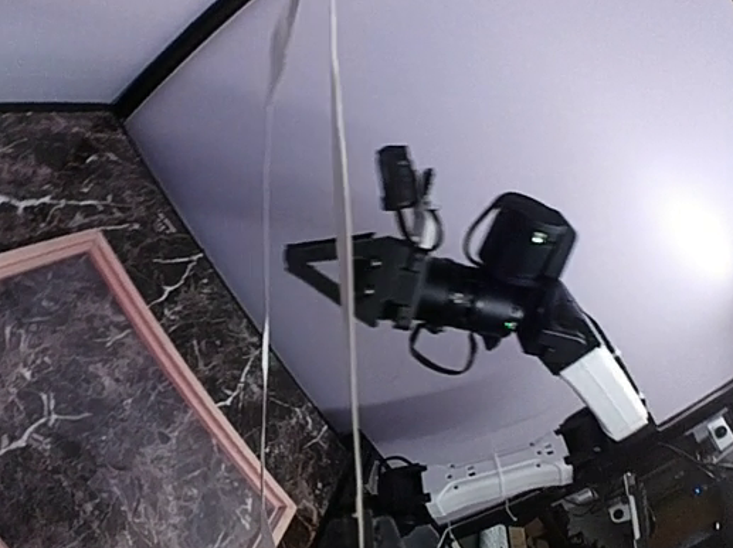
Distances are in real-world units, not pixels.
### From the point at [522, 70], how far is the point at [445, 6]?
roughly 0.149 metres

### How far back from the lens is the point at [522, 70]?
roughly 0.656 metres

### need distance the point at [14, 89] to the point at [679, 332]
roughly 1.077 metres

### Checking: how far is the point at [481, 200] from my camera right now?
roughly 0.717 metres

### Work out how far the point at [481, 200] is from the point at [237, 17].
roughly 0.496 metres

